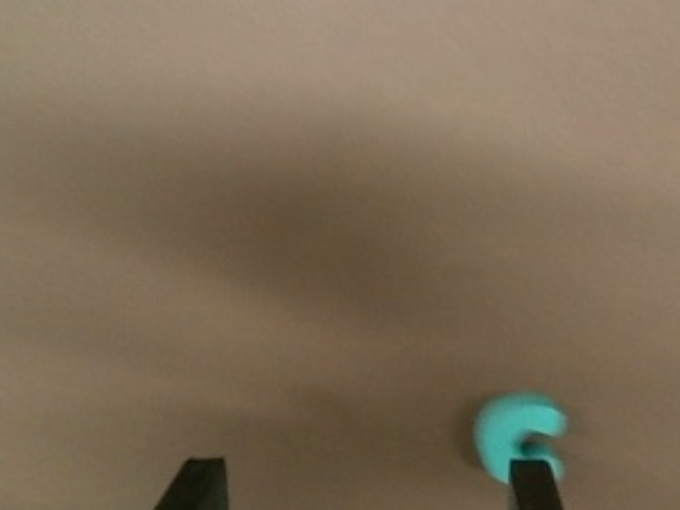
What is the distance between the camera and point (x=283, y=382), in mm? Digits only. 242
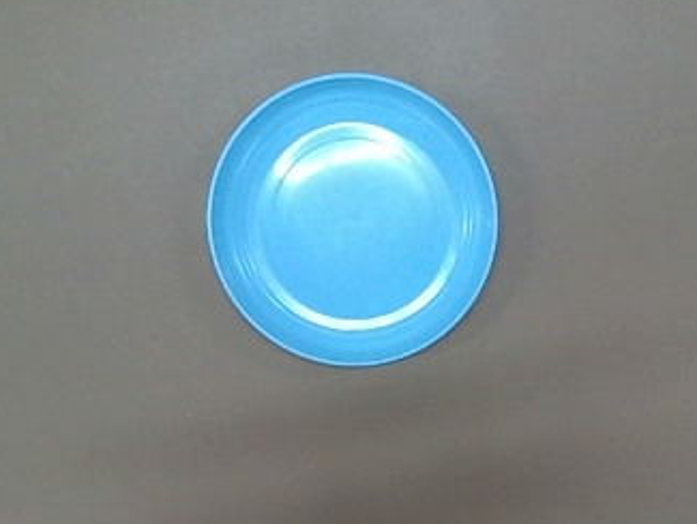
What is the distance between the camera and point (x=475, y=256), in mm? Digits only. 581
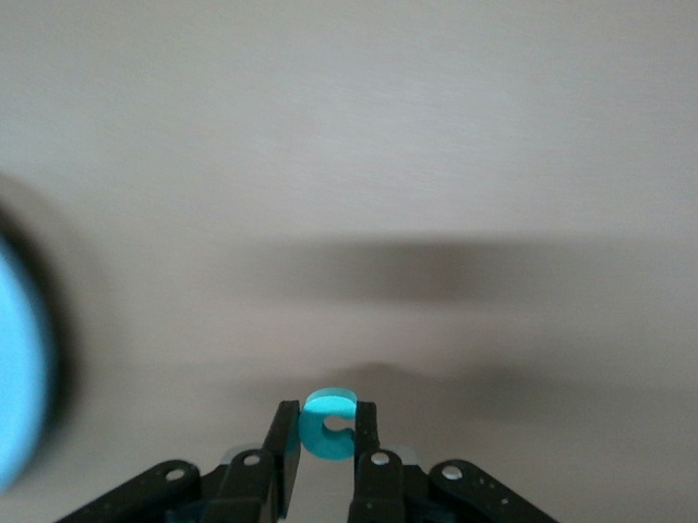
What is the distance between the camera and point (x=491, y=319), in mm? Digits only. 197
